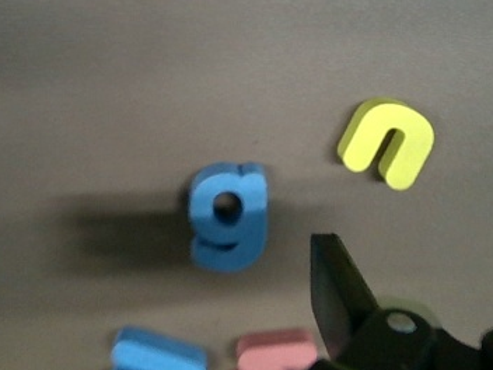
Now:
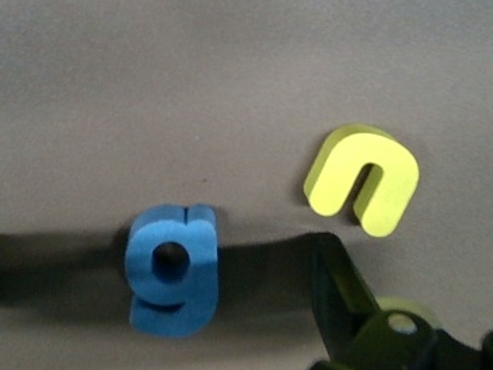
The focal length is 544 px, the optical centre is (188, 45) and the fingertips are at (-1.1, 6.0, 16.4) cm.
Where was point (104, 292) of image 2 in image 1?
[165, 233]
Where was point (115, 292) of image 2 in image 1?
[177, 233]
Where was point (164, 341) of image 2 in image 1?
[220, 274]
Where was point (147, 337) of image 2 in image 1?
[205, 270]
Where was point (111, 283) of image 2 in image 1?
[173, 226]
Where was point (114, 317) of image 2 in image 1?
[173, 254]
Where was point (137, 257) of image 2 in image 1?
[200, 204]
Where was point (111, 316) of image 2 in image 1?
[170, 253]
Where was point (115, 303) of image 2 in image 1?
[176, 242]
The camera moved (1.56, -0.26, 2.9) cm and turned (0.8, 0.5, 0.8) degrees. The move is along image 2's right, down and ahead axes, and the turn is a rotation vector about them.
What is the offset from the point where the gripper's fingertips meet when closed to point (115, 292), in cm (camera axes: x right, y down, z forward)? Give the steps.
In image 1: (177, 233)
Lens distortion: small
With the camera's turn undone = (177, 233) rotated by (-0.8, -0.5, -0.8) degrees = (175, 242)
Parallax in x = 175 - 115 = 60 px
Pixels from centre = 175 - 188 = -13 px
Depth = (focal length * move right - pixels from centre * move ahead) / parallax = (544 * 1.56 - (-13) * 2.9) / 60 = (848.64 - (-37.7)) / 60 = 886.34 / 60 = 14.8 cm
Right of the camera = (x - centre x) * depth / focal length = (115 - 188) * 14.8 / 544 = -2.0 cm
Down from the camera = (y - centre y) * depth / focal length = (292 - 45) * 14.8 / 544 = 6.7 cm
From the fingertips = (right, down, depth) - fingertips = (-2.0, 6.7, 14.8) - (-1.1, 6.0, 16.4) = (-0.9, 0.7, -1.6) cm
Would the fingertips close on that exact spot? yes
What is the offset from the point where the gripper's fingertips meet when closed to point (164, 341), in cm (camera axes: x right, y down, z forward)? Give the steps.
In image 1: (220, 274)
Lens distortion: small
With the camera's turn undone = (220, 274) rotated by (-0.8, -0.5, -0.8) degrees = (219, 282)
Parallax in y = 282 - 341 = -59 px
Pixels from centre = 282 - 45 = 237 px
Depth = (focal length * move down - pixels from centre * move ahead) / parallax = (544 * (-0.26) - 237 * 2.9) / (-59) = (-141.44 - 687.3) / (-59) = -828.74 / (-59) = 14.0 cm
Right of the camera = (x - centre x) * depth / focal length = (164 - 188) * 14.0 / 544 = -0.6 cm
Down from the camera = (y - centre y) * depth / focal length = (341 - 45) * 14.0 / 544 = 7.6 cm
From the fingertips = (right, down, depth) - fingertips = (-0.6, 7.6, 14.0) - (-1.1, 6.0, 16.4) = (0.5, 1.6, -2.4) cm
Would the fingertips close on that exact spot? maybe
